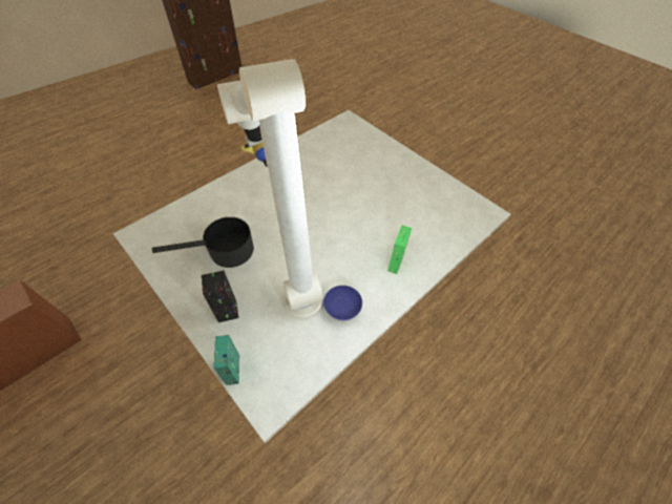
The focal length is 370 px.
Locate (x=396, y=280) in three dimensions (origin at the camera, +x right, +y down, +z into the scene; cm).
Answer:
(22.0, 10.5, 133.9)

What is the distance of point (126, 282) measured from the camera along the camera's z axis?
2.005m

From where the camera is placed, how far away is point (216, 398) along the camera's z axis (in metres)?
1.666

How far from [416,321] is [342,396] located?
0.539 metres

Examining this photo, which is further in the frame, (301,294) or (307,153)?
(307,153)

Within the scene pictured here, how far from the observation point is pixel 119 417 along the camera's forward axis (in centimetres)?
161.0

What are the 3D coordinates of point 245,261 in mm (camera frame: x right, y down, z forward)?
(-338, 37, 1366)

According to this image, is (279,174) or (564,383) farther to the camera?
(564,383)

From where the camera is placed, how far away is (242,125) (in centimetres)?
100.6

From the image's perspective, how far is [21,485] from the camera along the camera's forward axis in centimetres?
145.5

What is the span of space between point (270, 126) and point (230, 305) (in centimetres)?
61.9

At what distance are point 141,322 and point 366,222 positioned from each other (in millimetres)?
1275

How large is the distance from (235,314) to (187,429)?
29.38 inches

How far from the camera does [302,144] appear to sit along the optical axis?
1.780 metres

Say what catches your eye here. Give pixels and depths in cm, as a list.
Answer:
- box (227, 360): 98.9 cm
- bowl (342, 302): 127.6 cm

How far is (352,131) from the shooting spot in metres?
1.848

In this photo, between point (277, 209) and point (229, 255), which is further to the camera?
point (229, 255)

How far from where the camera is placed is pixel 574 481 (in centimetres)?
151.0
